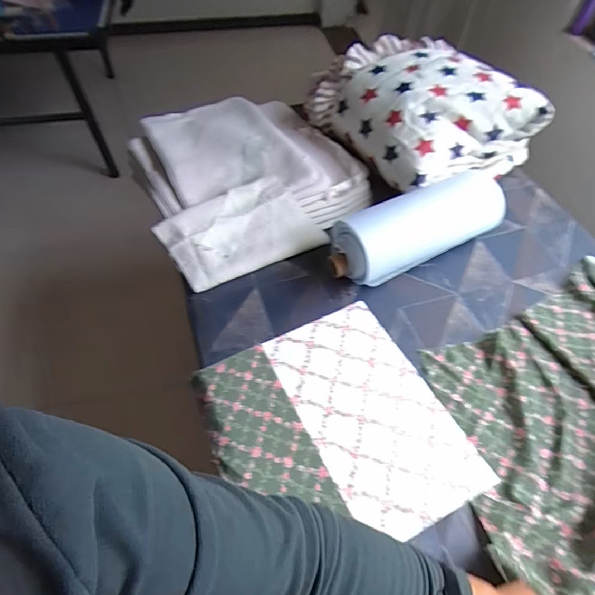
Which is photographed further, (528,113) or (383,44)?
(383,44)

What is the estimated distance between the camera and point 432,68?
0.96m

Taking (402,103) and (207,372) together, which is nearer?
(207,372)

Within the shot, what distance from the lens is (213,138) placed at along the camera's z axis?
1073 mm

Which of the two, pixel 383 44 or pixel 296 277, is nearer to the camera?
pixel 296 277

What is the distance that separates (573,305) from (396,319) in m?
0.35

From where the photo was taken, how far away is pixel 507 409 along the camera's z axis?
2.203ft

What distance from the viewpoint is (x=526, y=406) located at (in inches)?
26.27

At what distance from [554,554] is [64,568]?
631mm

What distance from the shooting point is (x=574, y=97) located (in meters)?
1.20

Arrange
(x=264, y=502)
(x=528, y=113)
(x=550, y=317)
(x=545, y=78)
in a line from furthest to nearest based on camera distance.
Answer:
(x=545, y=78) → (x=528, y=113) → (x=550, y=317) → (x=264, y=502)

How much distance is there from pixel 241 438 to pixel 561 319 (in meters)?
0.62

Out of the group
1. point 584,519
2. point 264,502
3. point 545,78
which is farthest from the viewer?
point 545,78

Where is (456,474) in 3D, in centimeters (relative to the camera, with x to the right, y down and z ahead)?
(23.1, 25.9, 61.3)

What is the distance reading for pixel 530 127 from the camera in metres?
0.94

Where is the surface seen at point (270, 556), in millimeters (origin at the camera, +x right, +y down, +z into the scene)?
(-17, 164, 267)

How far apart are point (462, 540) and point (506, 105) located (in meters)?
0.84

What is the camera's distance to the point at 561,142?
1272 mm

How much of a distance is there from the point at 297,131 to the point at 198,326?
606 mm

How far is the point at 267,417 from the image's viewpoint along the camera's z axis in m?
0.66

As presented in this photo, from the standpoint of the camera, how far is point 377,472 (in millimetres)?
614

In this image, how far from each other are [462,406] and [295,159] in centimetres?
62.8

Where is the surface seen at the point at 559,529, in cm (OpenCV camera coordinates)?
(35.4, 31.2, 56.6)
